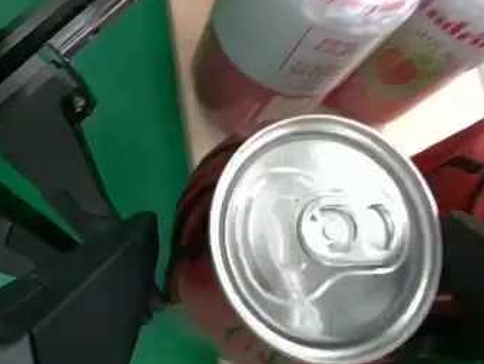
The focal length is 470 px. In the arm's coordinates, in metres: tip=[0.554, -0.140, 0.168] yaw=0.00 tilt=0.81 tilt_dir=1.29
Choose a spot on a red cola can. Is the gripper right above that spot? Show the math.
Red cola can: at (309, 258)
Spot straight below the gripper: (309, 234)
Error right in the image ≈ -0.007 m
Error up in the image ≈ -0.010 m
Image right, in the arm's axes = (cos(yaw), sin(yaw)) = (cos(0.00), sin(0.00)) = (1.000, 0.000)
Image up, in the arm's axes = (-sin(yaw), cos(yaw)) = (0.000, 1.000)
Move = error right × image right + error up × image up = -0.007 × (1.000, 0.000) + (-0.010) × (0.000, 1.000) = (-0.007, -0.010) m
New position = tip + move = (0.554, -0.140) + (-0.007, -0.010) = (0.547, -0.150) m
Length of the move = √((-0.007)² + (-0.010)²) = 0.012 m
Lined up (within 0.02 m)? 0.012 < 0.02, so yes
